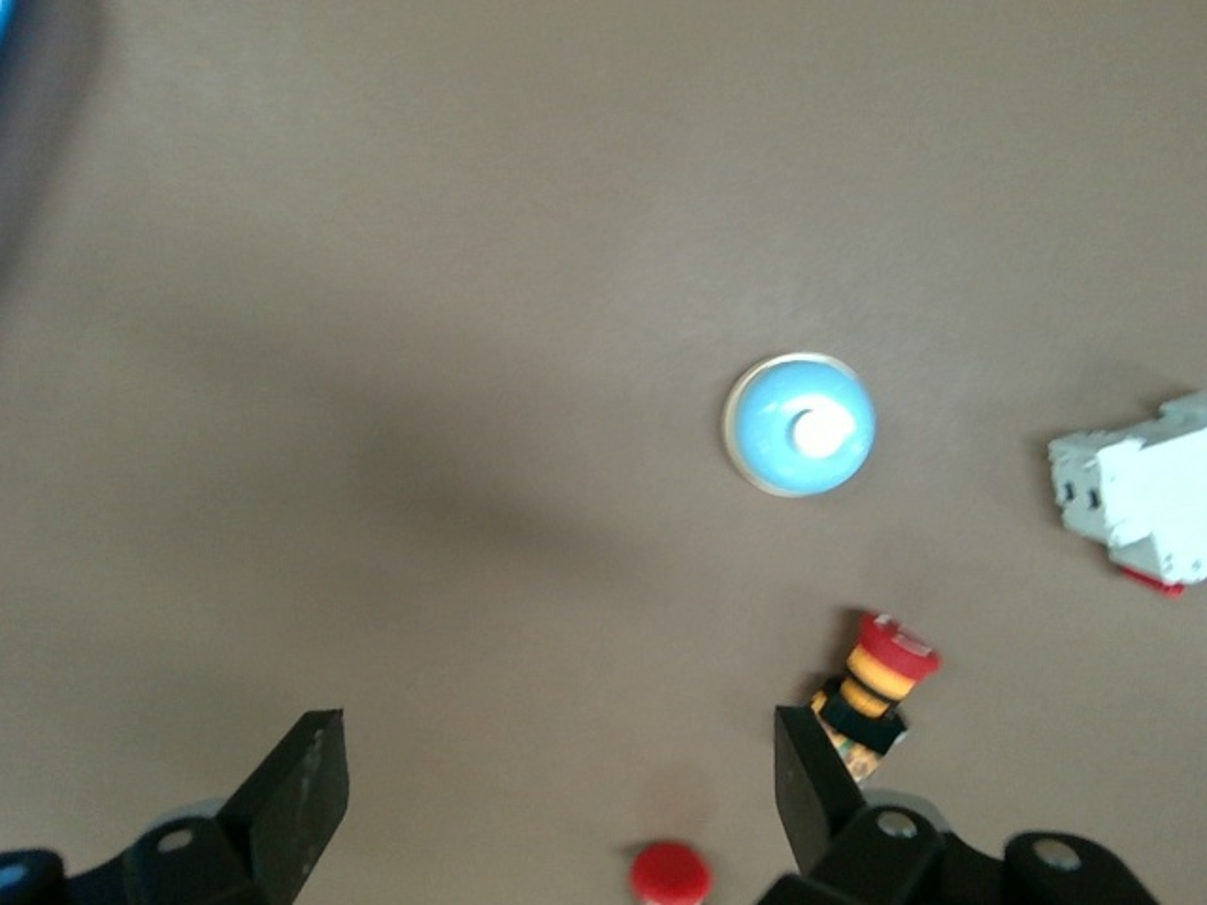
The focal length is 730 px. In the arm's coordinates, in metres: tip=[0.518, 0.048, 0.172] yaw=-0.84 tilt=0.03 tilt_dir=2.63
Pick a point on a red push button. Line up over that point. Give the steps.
Red push button: pixel (670, 872)
Going straight down, the gripper lands at: (590, 536)
Offset right in the picture: about 0.036 m
Offset up in the picture: about -0.159 m
Picture right, in the arm's axes = (cos(yaw), sin(yaw)) = (cos(-0.84), sin(-0.84)) = (0.667, -0.745)
Picture up, in the arm's axes = (-sin(yaw), cos(yaw)) = (0.745, 0.667)
Move = offset right * picture right + offset up * picture up = 0.036 * (0.667, -0.745) + (-0.159) * (0.745, 0.667) = (-0.094, -0.133) m
Goal = tip + move = (0.518, 0.048) + (-0.094, -0.133) = (0.424, -0.085) m
Length of the move = sqrt((-0.094)^2 + (-0.133)^2) = 0.163 m
Already lined up (within 0.02 m)? 0.163 >= 0.02, so no
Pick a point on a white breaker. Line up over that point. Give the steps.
White breaker: pixel (1136, 494)
Going straight down, the gripper lands at: (590, 536)
Offset right in the picture: about 0.227 m
Offset up in the picture: about 0.023 m
Picture right, in the arm's axes = (cos(yaw), sin(yaw)) = (cos(-0.84), sin(-0.84)) = (0.667, -0.745)
Picture up, in the arm's axes = (-sin(yaw), cos(yaw)) = (0.745, 0.667)
Move = offset right * picture right + offset up * picture up = 0.227 * (0.667, -0.745) + 0.023 * (0.745, 0.667) = (0.169, -0.154) m
Goal = tip + move = (0.518, 0.048) + (0.169, -0.154) = (0.687, -0.106) m
Length of the move = sqrt(0.169^2 + (-0.154)^2) = 0.229 m
Already lined up (within 0.02 m)? 0.229 >= 0.02, so no
